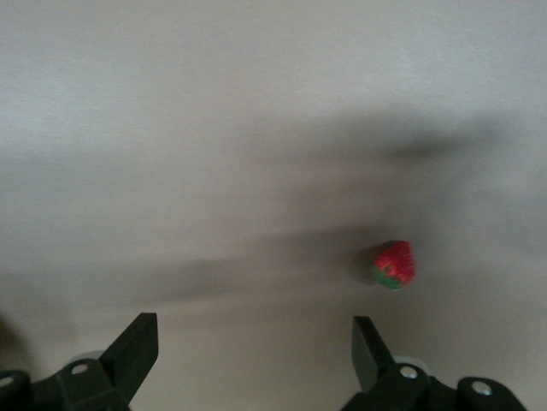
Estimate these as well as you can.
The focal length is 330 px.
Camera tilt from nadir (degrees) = 15
